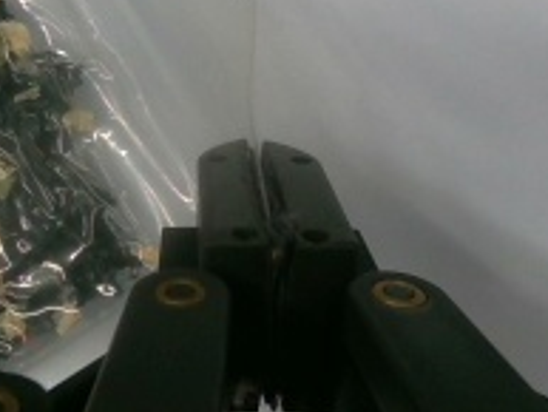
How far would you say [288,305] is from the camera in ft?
0.262

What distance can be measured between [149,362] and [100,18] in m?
0.095

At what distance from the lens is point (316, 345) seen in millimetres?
82

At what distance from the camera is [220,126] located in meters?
0.118

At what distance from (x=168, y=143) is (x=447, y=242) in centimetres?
5.9

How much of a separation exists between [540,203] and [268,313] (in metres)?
0.076

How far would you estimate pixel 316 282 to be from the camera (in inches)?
3.12

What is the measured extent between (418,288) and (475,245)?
2.29 inches

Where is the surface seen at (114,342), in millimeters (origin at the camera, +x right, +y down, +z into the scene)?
(-16, 14, 62)

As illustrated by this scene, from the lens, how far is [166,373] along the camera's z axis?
0.196 feet

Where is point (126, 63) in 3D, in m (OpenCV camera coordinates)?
(-0.032, -0.030, 0.127)

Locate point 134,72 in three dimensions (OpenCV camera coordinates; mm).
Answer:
(-29, -28, 126)

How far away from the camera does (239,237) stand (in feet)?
0.268

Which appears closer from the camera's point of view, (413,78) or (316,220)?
(316,220)

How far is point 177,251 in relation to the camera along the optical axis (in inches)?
3.27

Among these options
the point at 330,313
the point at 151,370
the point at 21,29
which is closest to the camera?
the point at 151,370

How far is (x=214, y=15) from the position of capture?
130 millimetres

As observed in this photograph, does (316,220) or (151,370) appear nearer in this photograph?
(151,370)

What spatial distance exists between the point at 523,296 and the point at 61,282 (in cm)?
8.8

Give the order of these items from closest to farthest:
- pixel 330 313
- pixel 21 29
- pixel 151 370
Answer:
pixel 151 370 < pixel 330 313 < pixel 21 29

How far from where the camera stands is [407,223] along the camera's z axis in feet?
0.431

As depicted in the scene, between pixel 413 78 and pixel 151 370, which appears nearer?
pixel 151 370
